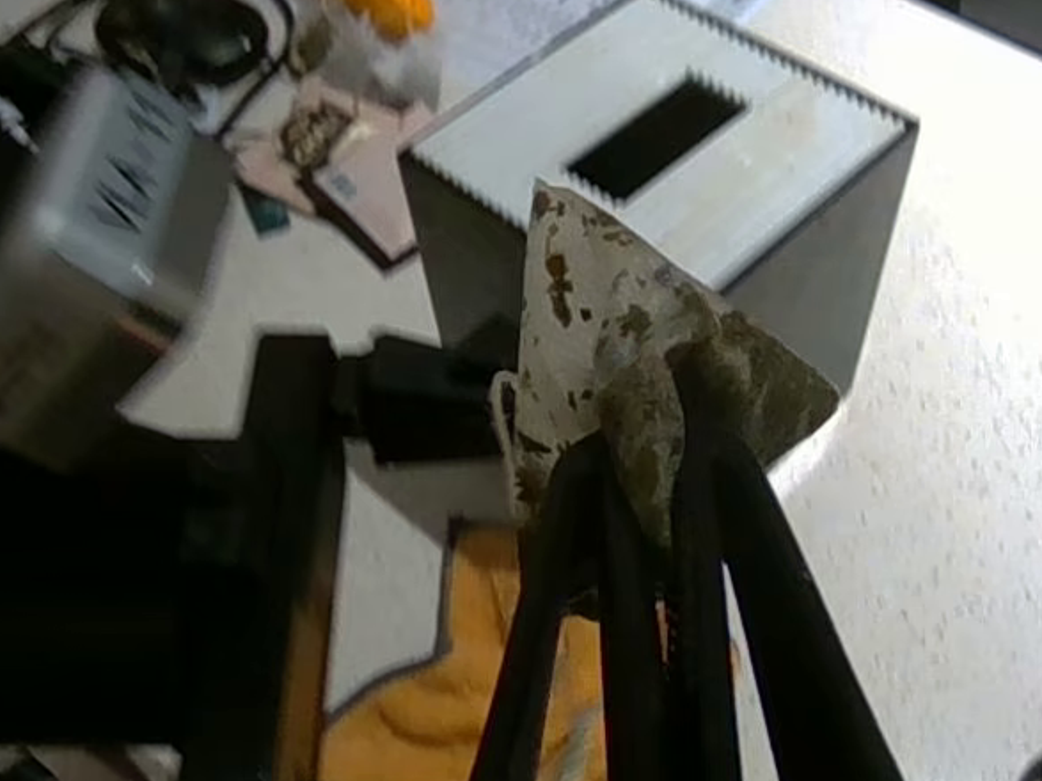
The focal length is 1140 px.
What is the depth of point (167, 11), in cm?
70.7
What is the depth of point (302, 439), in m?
0.23
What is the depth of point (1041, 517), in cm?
49.3
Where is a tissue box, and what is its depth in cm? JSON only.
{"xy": [718, 142], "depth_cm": 40.9}
